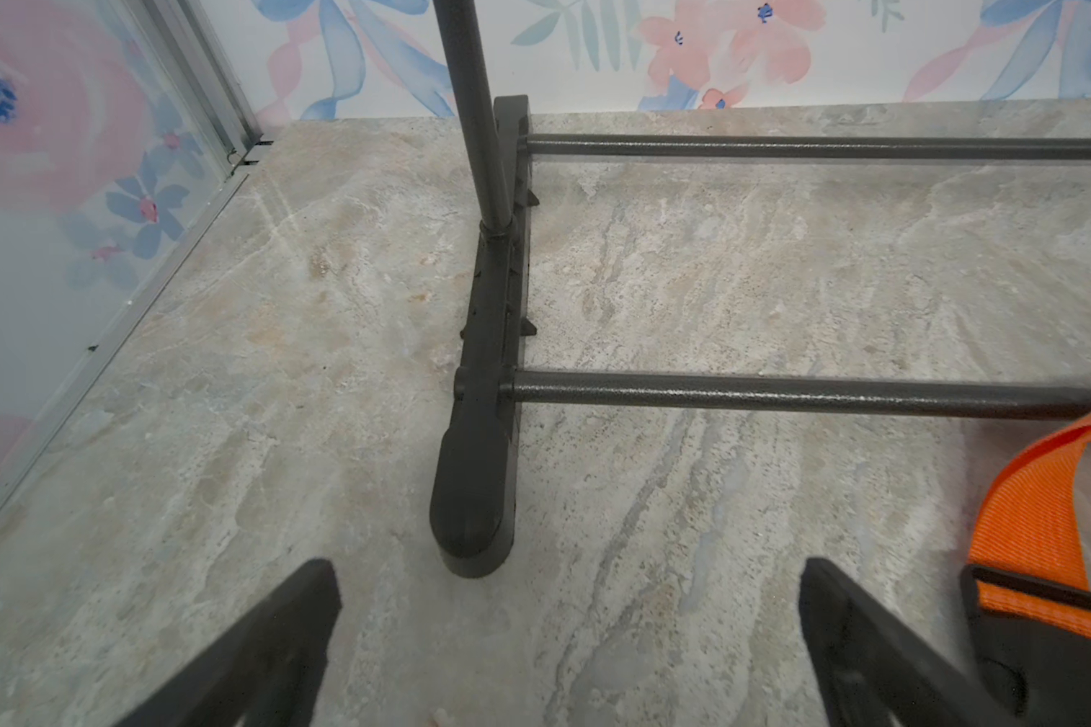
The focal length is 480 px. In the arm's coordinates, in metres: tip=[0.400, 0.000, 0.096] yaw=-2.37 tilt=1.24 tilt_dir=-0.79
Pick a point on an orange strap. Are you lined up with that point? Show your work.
Orange strap: pixel (1057, 462)
Spot straight below the gripper: (581, 669)
Offset right in the image ≈ 0.177 m
Offset up in the image ≈ 0.053 m
Image right, in the arm's axes = (cos(yaw), sin(yaw)) = (cos(-2.37), sin(-2.37)) = (-0.717, -0.697)
Image up, in the arm's axes = (-sin(yaw), cos(yaw)) = (0.697, -0.717)
Move = offset right · image right + offset up · image up = 0.177 · (-0.717, -0.697) + 0.053 · (0.697, -0.717) = (-0.090, -0.161) m
Goal = tip + move = (0.400, 0.000) + (-0.090, -0.161) = (0.310, -0.161) m
Distance to move = √((-0.090)² + (-0.161)²) = 0.184 m
Lined up (within 0.02 m)? 0.184 ≥ 0.02, so no
